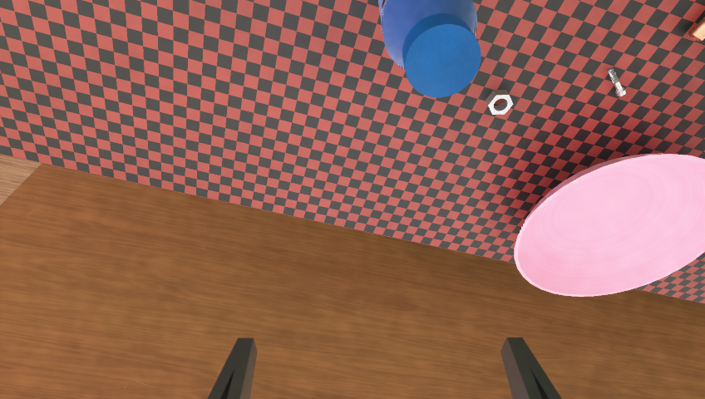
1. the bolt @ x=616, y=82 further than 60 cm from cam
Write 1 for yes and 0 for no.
0
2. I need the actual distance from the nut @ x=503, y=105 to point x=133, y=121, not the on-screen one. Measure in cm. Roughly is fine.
29
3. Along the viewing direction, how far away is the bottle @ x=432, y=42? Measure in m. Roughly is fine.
0.16
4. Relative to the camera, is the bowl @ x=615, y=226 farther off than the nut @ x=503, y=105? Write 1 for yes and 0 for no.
1
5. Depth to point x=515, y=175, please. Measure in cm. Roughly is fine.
36
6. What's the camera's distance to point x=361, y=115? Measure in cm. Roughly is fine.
32
